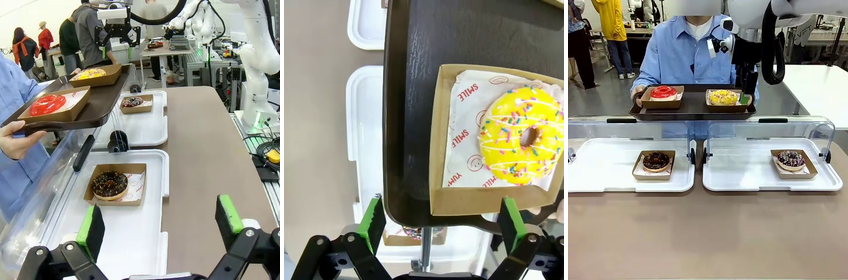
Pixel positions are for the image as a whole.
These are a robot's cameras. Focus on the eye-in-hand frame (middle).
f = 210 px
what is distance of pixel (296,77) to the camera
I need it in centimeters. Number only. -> 36.8
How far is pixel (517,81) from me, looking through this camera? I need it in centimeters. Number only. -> 17.6
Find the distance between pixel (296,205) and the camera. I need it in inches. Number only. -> 17.5
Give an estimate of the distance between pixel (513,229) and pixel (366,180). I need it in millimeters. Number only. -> 373
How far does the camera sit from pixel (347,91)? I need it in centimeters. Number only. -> 36.1
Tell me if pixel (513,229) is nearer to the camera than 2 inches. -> Nope.
